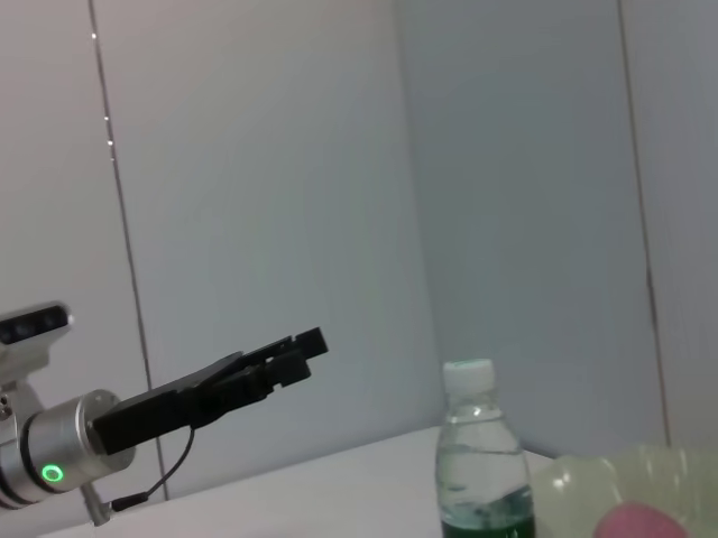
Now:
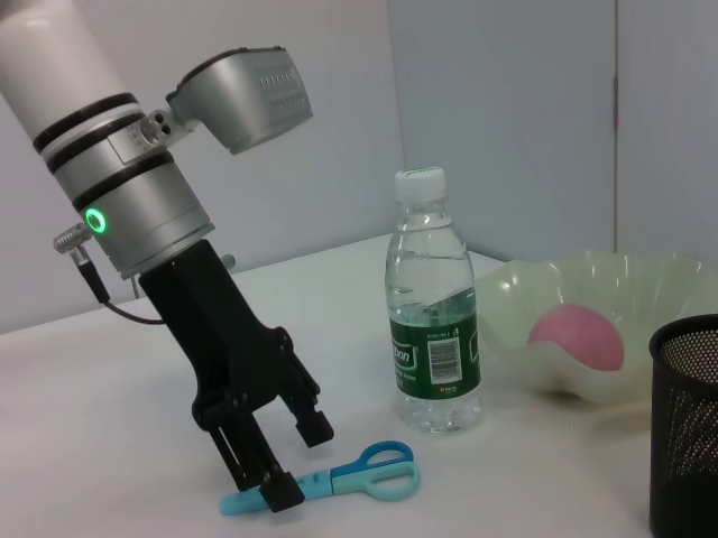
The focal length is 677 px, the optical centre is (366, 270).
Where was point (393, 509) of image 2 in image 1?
out of view
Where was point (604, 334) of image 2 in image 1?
[672, 537]
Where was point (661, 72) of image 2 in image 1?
[692, 267]
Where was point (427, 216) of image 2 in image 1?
[478, 408]
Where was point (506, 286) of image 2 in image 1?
[559, 484]
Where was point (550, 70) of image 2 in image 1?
[581, 267]
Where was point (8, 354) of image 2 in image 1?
out of view
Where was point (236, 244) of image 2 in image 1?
[273, 441]
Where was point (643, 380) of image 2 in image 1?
out of view
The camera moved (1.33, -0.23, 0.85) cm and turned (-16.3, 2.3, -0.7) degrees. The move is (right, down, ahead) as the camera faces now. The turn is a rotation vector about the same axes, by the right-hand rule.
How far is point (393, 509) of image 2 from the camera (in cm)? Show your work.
In image 1: out of view, so can't triangulate
Estimated depth ≈ 39.7 cm
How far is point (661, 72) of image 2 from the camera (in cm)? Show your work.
In image 1: (692, 267)
Lens distortion: small
Corrected for the turn = (692, 267) rotated by (16.3, -2.3, 0.7) degrees = (673, 75)
Parallax in x = 673 − 661 = 12 px
Pixels from centre = 673 − 366 = 307 px
Depth = (focal length × move right − pixels from centre × move ahead) / parallax = (677 × 1.33 − 307 × 0.85) / 12 = (900.41 − 260.95) / 12 = 639.46 / 12 = 53.3 cm
